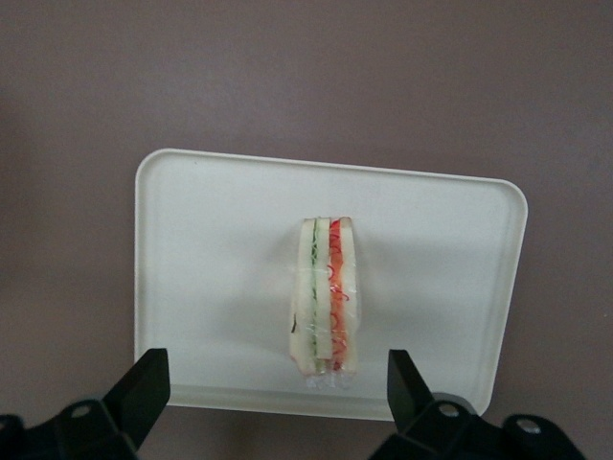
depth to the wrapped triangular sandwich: 12 inches.
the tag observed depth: Not in view.
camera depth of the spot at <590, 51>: 14 inches.
